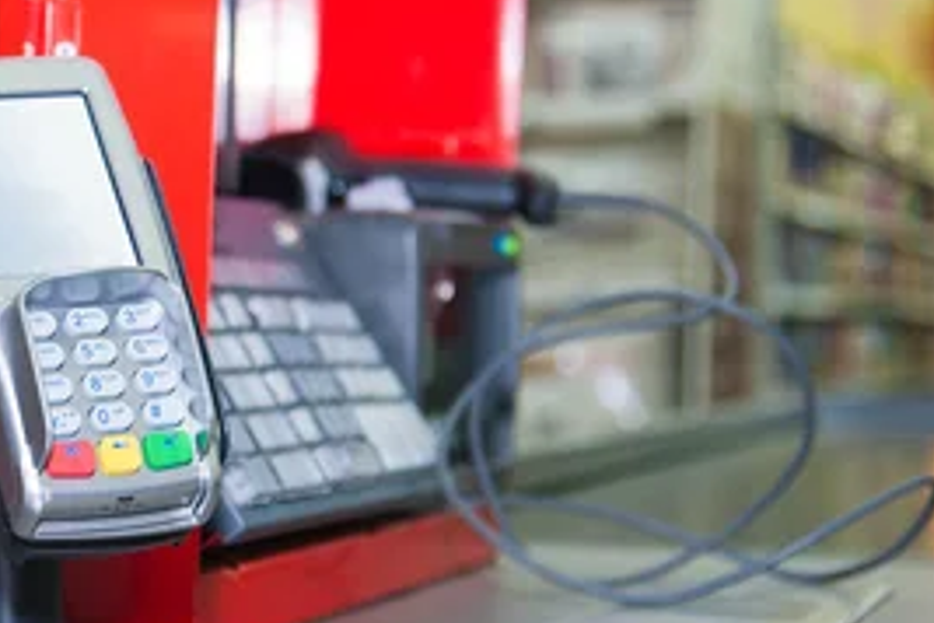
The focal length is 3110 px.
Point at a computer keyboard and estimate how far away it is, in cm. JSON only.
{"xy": [302, 393], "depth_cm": 133.7}
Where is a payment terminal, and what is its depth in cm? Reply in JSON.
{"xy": [40, 376], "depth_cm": 106.6}
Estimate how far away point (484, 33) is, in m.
1.57
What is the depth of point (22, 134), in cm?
112.4
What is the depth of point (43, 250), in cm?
110.1
